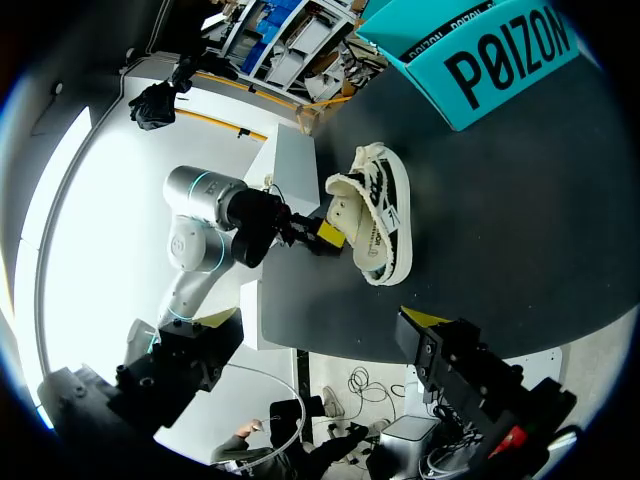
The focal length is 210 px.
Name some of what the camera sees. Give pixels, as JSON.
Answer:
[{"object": "shoebox wall", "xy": [500, 60]}, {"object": "shoe", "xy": [375, 225]}]

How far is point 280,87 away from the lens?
78.53 inches

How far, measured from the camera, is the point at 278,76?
70.48 inches

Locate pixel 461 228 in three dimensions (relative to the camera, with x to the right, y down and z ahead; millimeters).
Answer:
(196, -14, 246)

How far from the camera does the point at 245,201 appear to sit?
309mm

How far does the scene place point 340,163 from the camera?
1.708 feet

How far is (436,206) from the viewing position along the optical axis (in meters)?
0.286

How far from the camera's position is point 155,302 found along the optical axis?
1.122 metres

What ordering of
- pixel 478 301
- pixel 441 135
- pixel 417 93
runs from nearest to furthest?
pixel 478 301
pixel 441 135
pixel 417 93

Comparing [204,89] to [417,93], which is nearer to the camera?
[417,93]

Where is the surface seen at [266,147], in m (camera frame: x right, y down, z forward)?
(-0.194, -0.325, 0.687)

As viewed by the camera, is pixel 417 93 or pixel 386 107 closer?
pixel 417 93

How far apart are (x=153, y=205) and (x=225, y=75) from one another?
1.383 m

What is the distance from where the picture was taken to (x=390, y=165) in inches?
13.00

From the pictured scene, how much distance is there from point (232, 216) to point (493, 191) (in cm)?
38.7

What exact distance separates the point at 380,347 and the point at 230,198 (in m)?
0.355

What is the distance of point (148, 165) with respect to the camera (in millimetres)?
1274

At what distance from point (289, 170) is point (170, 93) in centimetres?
126.3
